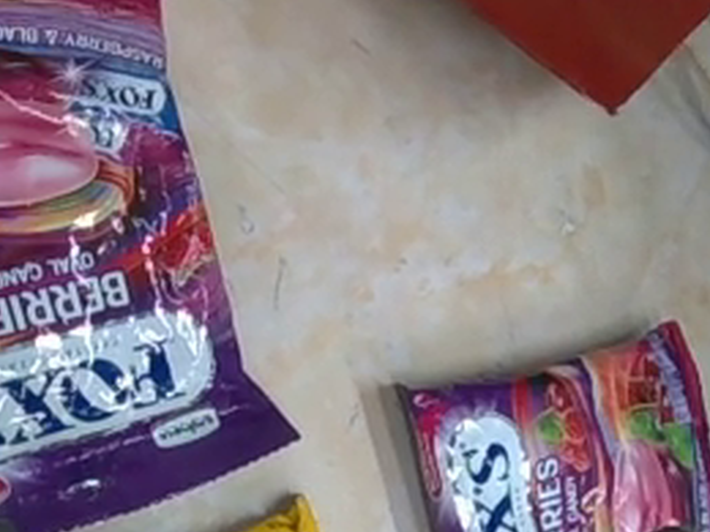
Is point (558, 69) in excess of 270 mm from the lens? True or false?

true

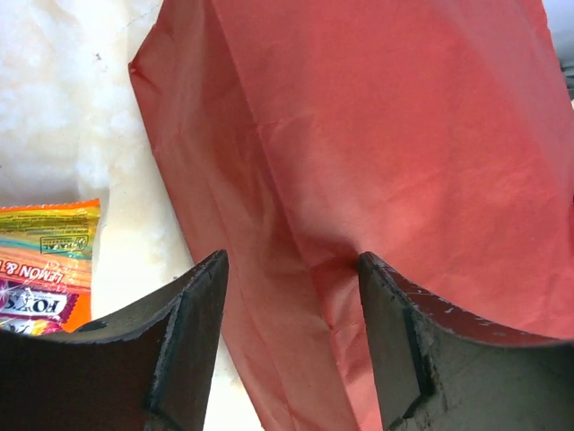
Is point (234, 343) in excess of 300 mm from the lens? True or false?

false

